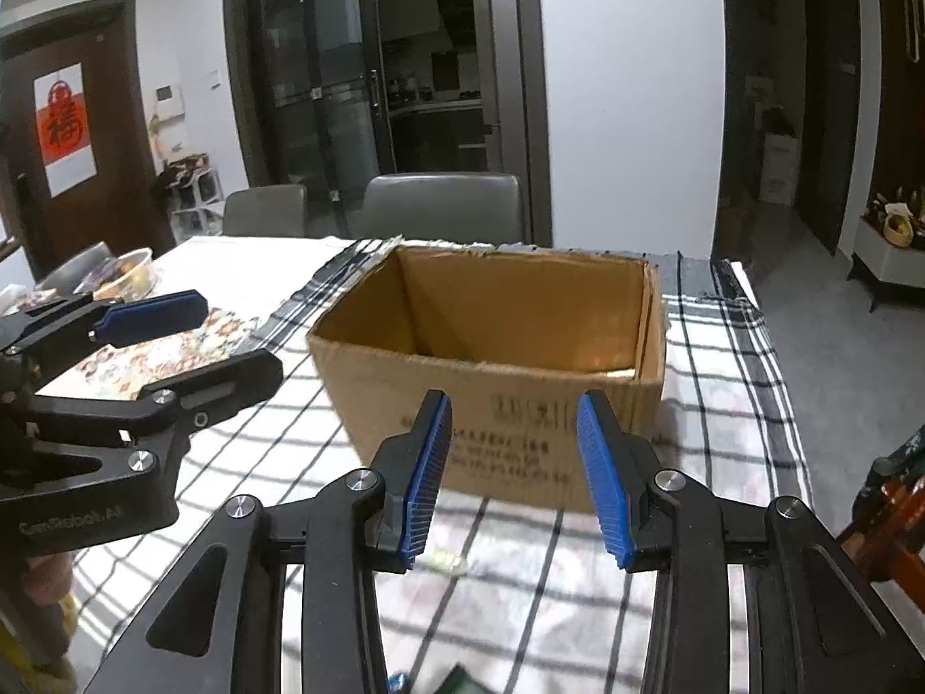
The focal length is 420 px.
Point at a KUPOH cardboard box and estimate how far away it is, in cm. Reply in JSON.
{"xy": [514, 334], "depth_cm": 39.4}
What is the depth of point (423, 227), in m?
0.819
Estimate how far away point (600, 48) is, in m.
1.165
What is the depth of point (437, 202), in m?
0.813
